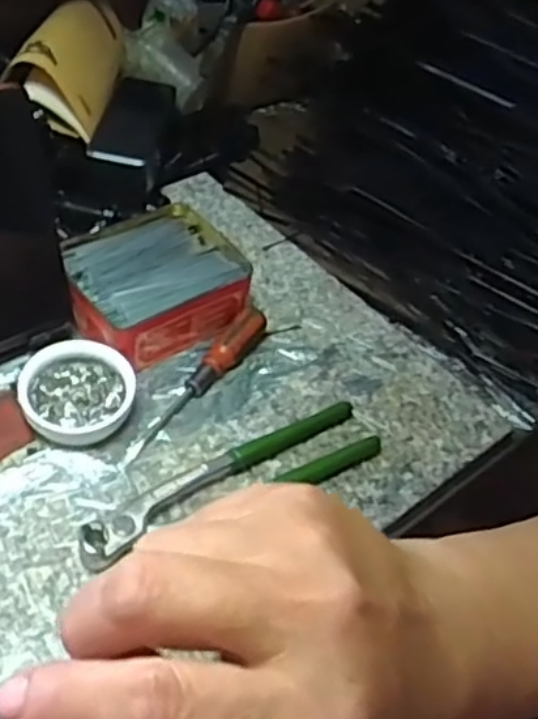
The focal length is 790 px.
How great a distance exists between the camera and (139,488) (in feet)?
1.61

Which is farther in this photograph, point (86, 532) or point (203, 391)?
point (203, 391)

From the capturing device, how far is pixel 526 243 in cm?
65.0

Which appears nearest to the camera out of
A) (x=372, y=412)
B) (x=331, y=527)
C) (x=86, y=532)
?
(x=331, y=527)

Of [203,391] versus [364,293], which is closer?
[203,391]

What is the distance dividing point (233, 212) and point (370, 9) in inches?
12.02

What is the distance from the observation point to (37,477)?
0.48 m

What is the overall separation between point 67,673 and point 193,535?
0.152ft

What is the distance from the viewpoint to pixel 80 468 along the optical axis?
493mm

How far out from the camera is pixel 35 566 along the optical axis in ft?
1.46

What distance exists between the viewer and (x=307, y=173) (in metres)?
0.75

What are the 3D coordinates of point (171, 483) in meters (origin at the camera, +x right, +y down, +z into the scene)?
(-0.059, 0.073, 0.482)

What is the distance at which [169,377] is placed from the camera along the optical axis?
0.56 m

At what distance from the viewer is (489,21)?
76.7cm

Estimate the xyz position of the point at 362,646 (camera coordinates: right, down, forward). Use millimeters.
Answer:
(21, 65, 192)

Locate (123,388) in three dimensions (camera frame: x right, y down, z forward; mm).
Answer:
(-96, 19, 514)

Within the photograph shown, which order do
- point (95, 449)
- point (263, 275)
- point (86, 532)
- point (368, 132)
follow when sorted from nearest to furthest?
point (86, 532), point (95, 449), point (263, 275), point (368, 132)

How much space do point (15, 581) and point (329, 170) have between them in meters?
0.47

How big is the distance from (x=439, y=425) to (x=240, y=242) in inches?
8.90

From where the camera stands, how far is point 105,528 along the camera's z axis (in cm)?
45.3

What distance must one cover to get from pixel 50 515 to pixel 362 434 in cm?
21.1

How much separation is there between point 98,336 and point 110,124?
22.2 cm

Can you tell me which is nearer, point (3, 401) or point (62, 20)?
point (3, 401)
